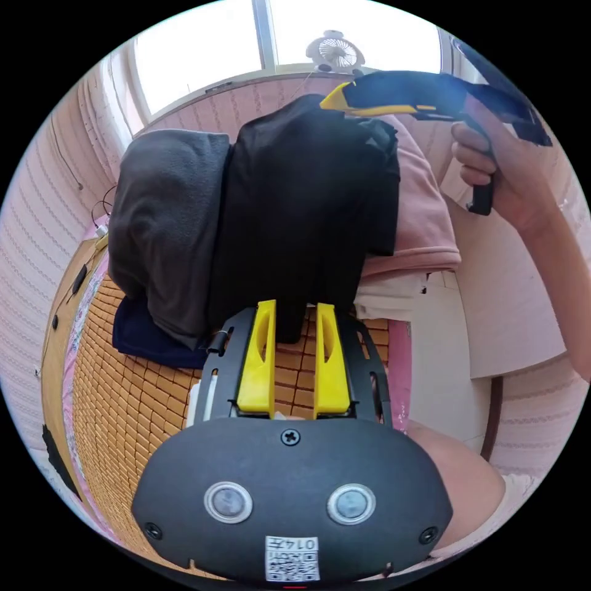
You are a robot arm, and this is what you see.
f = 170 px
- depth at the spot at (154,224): 22.1 cm.
